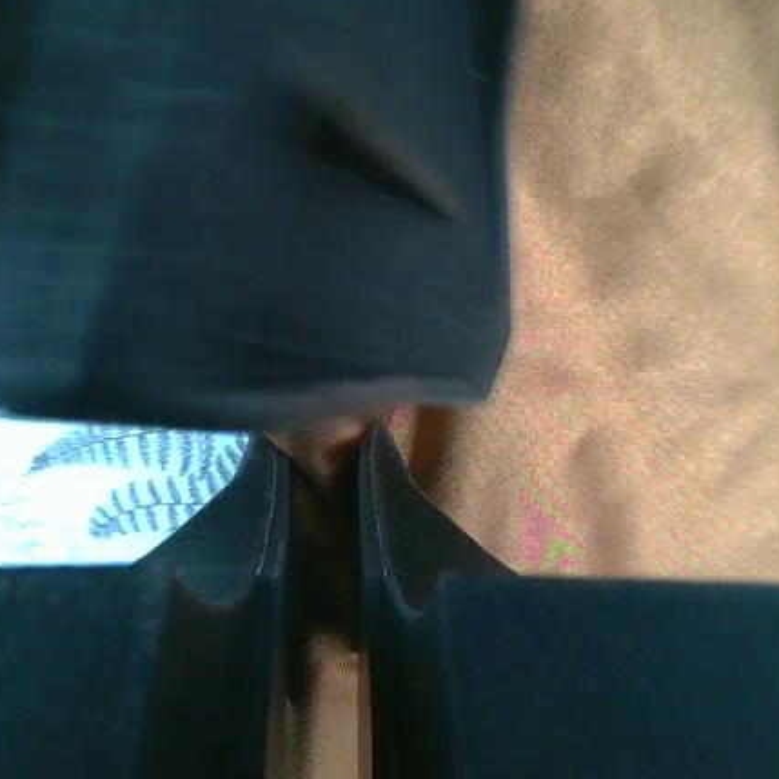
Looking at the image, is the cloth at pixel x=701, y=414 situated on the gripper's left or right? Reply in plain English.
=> Horizontally, the cloth at pixel x=701, y=414 is offset from the gripper to the right.
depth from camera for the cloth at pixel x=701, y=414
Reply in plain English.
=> The camera is separated from the cloth at pixel x=701, y=414 by 13.9 centimetres.
